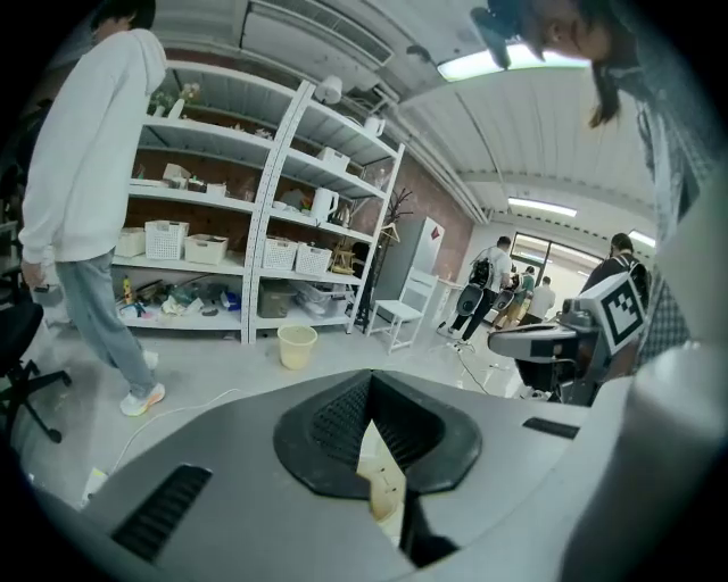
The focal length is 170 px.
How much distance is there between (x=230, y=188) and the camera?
1.208 metres

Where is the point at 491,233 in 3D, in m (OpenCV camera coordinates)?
(3.470, -1.611, 4.005)

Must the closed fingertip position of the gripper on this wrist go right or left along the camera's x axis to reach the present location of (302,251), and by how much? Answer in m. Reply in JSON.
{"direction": "left", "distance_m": 0.479}

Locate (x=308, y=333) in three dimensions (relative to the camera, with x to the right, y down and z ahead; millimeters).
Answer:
(-437, 321, 1263)

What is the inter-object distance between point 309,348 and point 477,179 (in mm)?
3730

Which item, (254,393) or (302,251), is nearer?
(254,393)

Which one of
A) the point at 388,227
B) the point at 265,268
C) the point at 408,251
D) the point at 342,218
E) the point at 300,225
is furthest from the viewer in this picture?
the point at 408,251

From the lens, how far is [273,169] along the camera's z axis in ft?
2.963

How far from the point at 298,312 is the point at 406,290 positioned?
1432 millimetres

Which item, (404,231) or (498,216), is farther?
(498,216)

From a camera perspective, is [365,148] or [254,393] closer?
[254,393]

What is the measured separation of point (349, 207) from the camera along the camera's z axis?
1949 millimetres

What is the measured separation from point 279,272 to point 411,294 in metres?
1.796

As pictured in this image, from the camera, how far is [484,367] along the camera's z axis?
5.977 feet

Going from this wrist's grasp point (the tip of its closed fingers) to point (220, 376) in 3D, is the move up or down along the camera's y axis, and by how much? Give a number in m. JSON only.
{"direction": "down", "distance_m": 0.482}

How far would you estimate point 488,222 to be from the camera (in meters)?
3.795

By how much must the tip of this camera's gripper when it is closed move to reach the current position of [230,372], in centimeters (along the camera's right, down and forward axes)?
(-89.3, 47.3, 78.5)

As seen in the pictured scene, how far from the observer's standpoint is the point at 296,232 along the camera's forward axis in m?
1.721

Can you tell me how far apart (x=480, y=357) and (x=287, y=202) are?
2987 mm

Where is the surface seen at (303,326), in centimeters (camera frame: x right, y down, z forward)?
(-48.6, 27.1, 127.6)

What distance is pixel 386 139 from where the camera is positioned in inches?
75.69

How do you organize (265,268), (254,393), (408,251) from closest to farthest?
(254,393), (265,268), (408,251)

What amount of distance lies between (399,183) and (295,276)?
2.110 meters

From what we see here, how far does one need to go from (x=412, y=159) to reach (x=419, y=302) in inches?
90.12

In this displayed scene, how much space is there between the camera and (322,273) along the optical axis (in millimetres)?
1342

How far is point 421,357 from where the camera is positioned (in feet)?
5.839

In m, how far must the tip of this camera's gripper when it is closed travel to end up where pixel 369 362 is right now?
1.494
